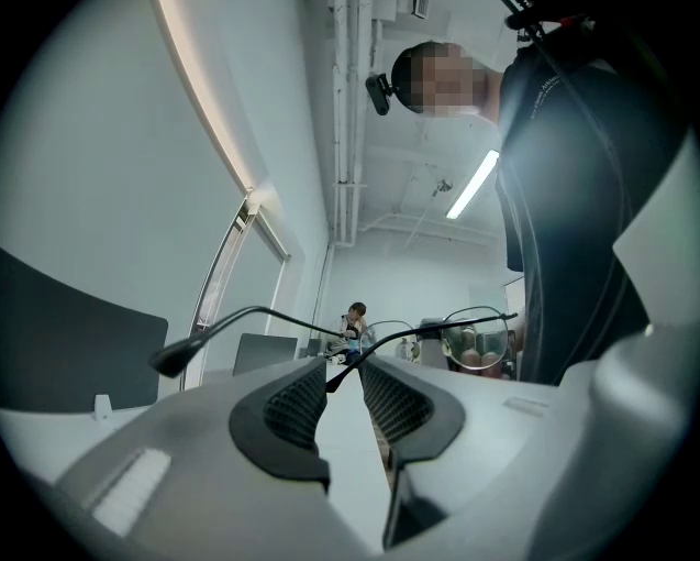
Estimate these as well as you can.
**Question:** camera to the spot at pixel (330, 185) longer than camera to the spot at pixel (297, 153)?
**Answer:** yes

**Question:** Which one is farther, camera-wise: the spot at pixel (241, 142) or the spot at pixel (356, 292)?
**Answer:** the spot at pixel (356, 292)

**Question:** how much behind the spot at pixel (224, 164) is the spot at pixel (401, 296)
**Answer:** approximately 7.0 ft

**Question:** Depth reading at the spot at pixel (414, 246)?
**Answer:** approximately 9.5 ft

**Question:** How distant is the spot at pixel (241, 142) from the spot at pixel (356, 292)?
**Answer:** approximately 7.7 ft

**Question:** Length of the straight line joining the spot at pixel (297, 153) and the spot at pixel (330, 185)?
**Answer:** approximately 3.5 ft

